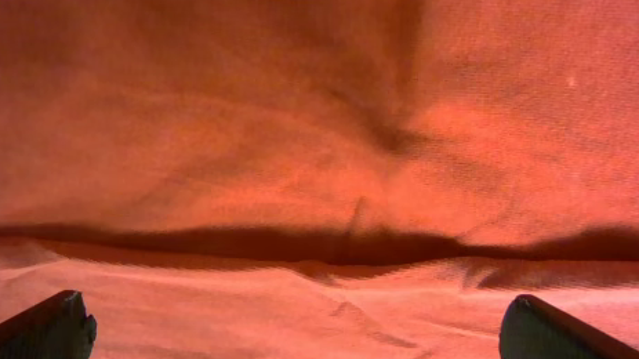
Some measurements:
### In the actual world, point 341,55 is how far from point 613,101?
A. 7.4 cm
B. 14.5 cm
A

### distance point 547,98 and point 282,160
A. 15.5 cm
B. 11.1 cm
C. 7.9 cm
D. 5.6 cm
C

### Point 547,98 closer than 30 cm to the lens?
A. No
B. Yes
B

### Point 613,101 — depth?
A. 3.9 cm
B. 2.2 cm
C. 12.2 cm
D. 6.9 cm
C

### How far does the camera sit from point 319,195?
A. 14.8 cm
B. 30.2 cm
A

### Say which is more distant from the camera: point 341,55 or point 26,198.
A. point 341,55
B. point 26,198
B

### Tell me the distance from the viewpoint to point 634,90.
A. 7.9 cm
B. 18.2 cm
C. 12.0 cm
C

